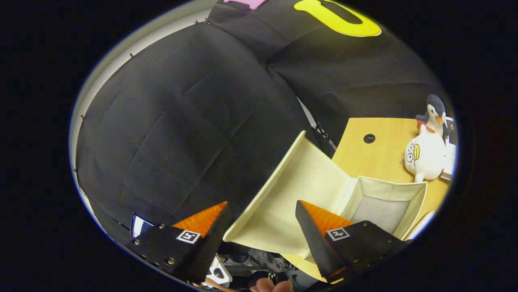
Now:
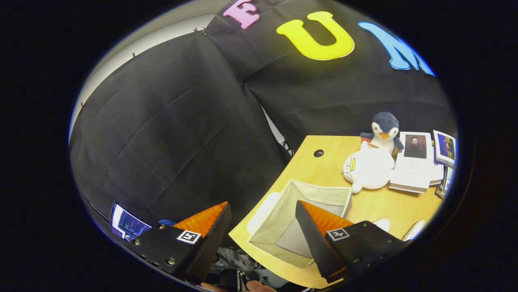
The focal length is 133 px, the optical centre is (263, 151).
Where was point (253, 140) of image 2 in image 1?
[288, 128]
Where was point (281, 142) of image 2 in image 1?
[317, 129]
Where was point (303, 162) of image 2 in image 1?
[353, 150]
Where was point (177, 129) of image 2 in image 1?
[196, 122]
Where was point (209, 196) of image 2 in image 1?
[242, 196]
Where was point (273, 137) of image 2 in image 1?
[309, 123]
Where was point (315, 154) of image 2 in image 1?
[365, 139]
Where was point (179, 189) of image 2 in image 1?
[207, 192]
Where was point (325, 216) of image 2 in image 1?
on the gripper
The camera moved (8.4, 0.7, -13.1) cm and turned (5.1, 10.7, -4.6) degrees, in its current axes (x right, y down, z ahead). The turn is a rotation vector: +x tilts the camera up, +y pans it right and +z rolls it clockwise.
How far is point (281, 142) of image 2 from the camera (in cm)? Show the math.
In image 1: (317, 129)
Lens distortion: small
Without the rotation = (317, 129) rotated by (-5.1, -10.7, 4.6) degrees = (290, 145)
Disparity in x = 290 - 281 = 9 px, too small to triangulate
Depth by eye ≈ 125.0 cm
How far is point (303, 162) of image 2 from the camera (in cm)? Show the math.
In image 1: (353, 150)
Lens distortion: too large to triangulate
Depth by eye ≈ 67.7 cm
